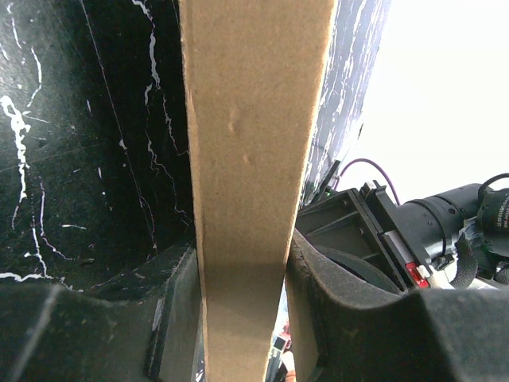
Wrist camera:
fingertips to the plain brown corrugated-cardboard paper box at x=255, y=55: 3.7 inches
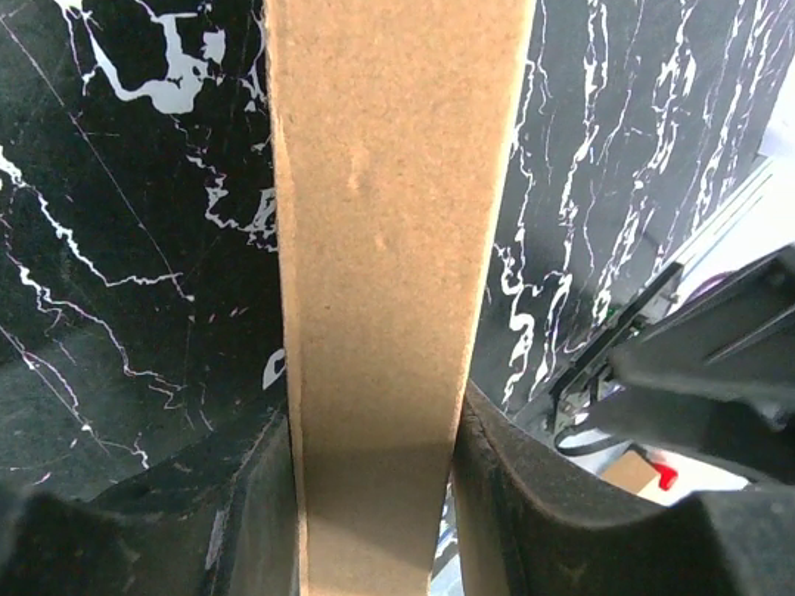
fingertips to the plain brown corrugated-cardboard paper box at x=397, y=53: 3.7 inches
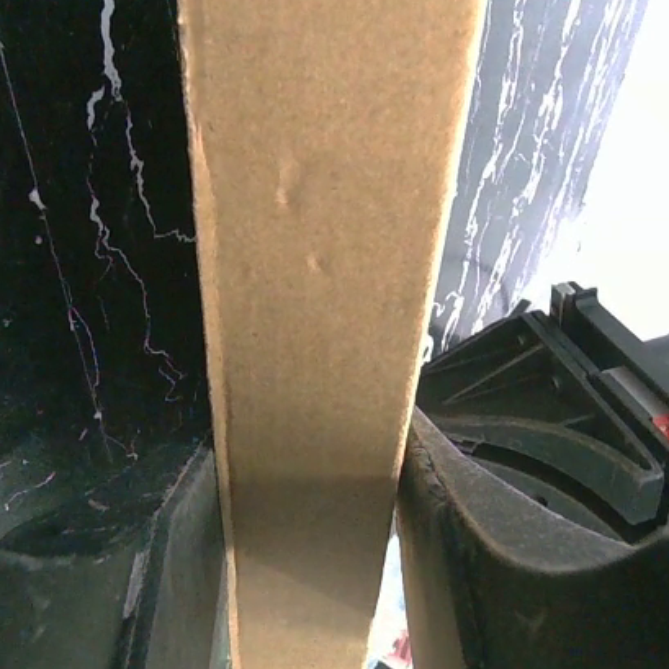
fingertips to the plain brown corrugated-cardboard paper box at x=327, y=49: 3.7 inches
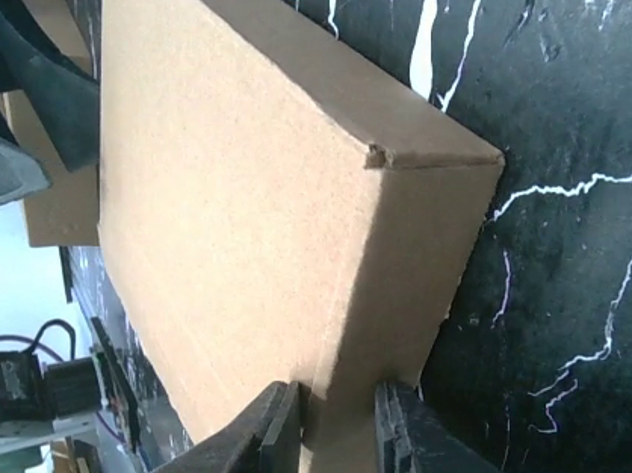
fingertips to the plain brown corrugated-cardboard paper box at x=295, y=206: 1.9 inches
